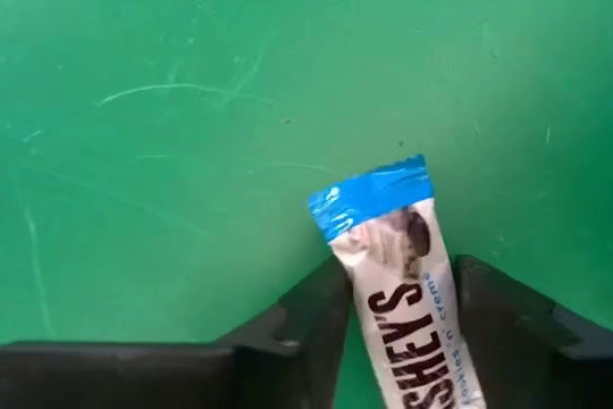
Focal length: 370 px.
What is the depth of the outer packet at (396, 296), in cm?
9.6
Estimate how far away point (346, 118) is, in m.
0.114
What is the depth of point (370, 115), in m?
0.114
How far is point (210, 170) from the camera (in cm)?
11.0
